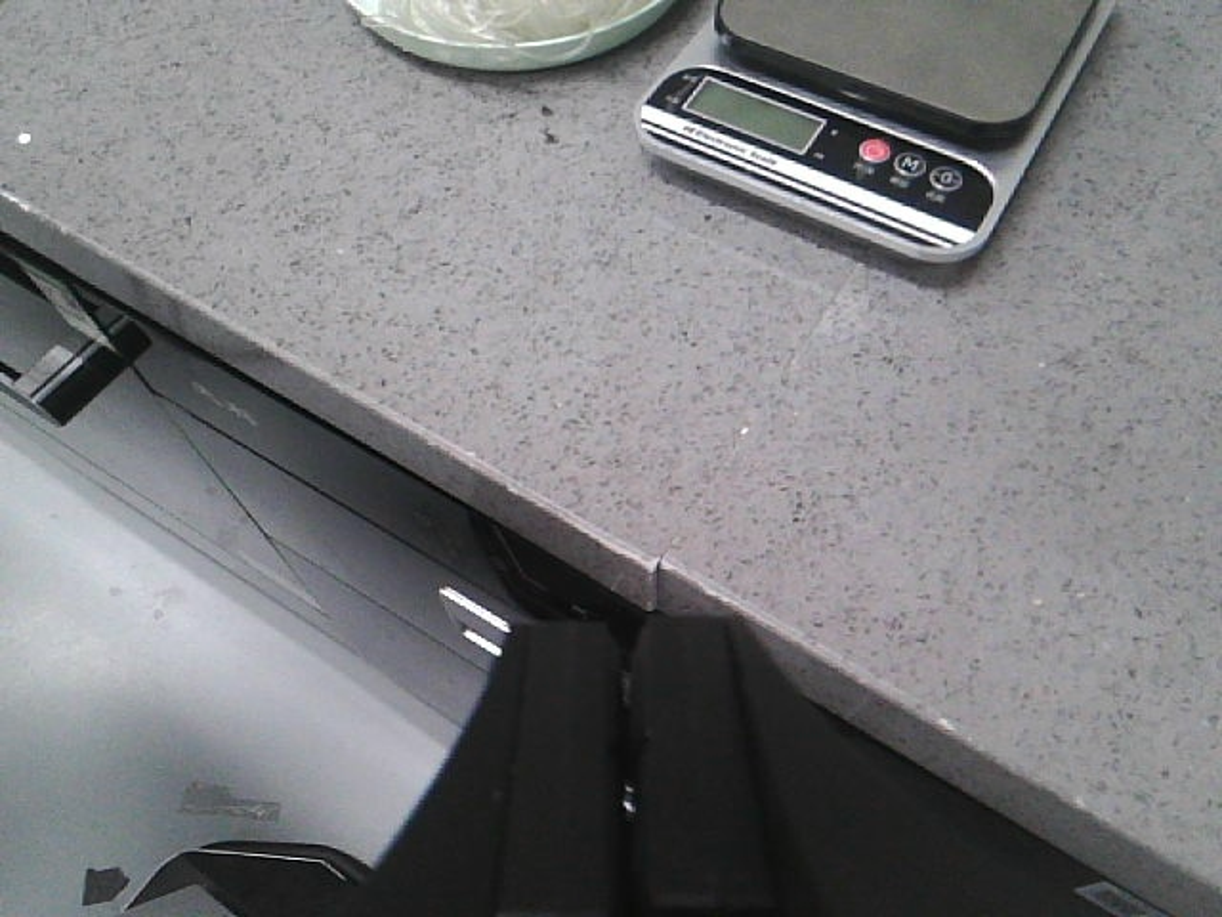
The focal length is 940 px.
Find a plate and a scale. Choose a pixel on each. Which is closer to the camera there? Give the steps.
Plate: pixel (478, 56), depth ≈ 41.2 cm
Scale: pixel (888, 119), depth ≈ 37.4 cm
Compare the depths: 37.4 < 41.2
Answer: scale
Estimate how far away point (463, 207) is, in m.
0.387
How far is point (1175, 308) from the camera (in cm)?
35.1
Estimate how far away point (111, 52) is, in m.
0.444
